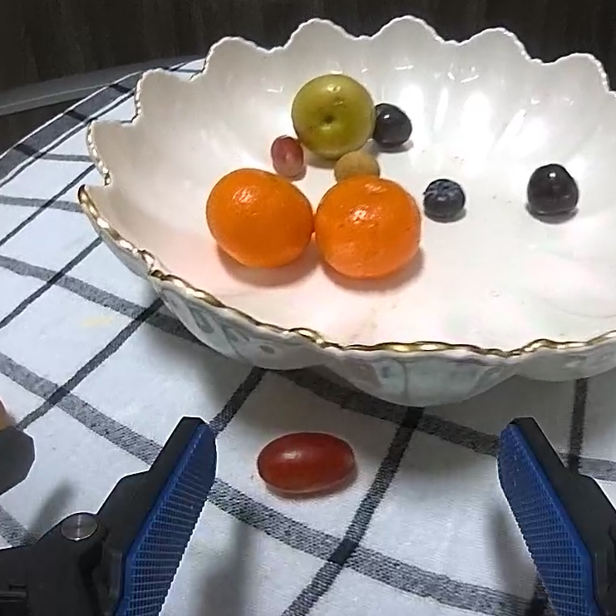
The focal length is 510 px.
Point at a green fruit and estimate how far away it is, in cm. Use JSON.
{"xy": [332, 112], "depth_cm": 26.6}
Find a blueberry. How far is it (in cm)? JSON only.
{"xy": [554, 195], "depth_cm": 24.2}
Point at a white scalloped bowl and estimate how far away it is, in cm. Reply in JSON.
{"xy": [504, 293], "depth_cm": 21.1}
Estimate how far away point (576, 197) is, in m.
0.242
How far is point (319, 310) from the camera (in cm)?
20.3
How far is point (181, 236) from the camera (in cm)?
21.4
